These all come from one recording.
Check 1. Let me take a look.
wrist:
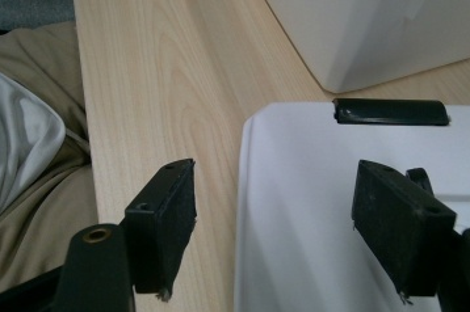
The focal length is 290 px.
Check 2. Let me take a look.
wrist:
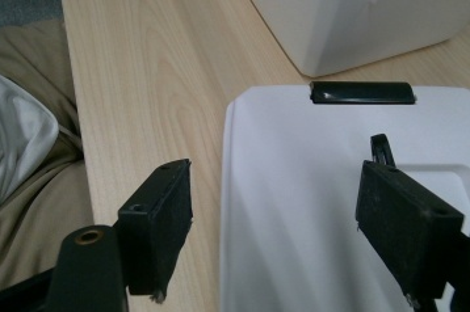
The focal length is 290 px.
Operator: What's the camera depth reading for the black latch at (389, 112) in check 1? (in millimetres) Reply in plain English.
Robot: The camera is separated from the black latch at (389, 112) in check 1 by 167 millimeters.
